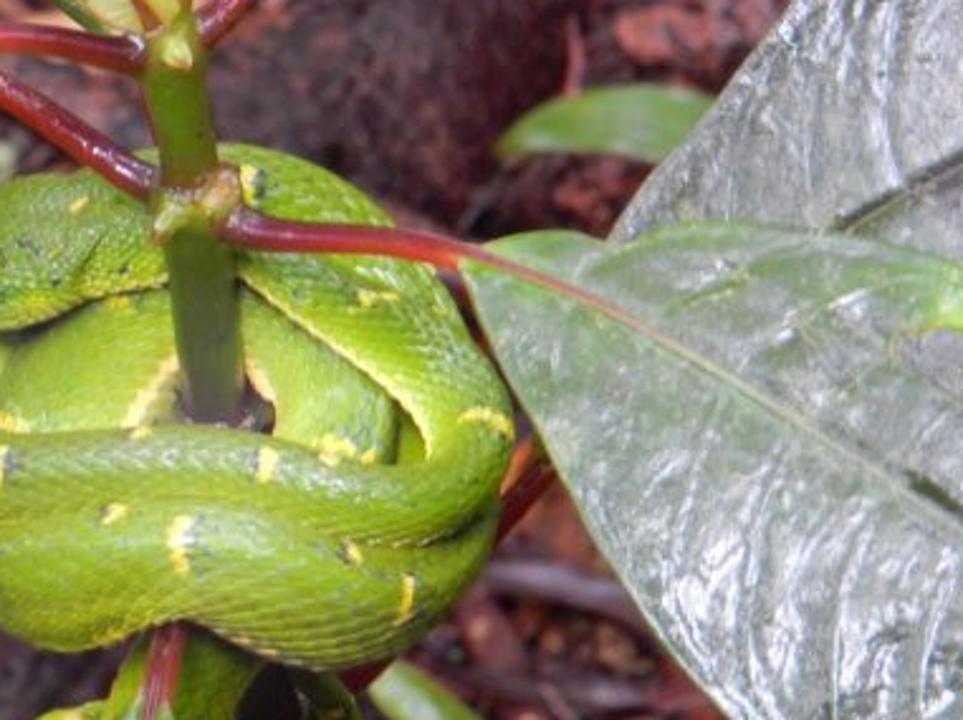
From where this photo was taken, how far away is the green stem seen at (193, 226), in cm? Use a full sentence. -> In camera coordinates, the green stem seen at (193, 226) has a depth of 32.6 cm.
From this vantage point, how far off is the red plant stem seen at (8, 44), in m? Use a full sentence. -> The red plant stem seen at (8, 44) lies at roughly 0.319 m from the camera.
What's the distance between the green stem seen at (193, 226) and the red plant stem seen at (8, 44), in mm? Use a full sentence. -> The estimated distance from the red plant stem seen at (8, 44) to the green stem seen at (193, 226) is 29 mm.
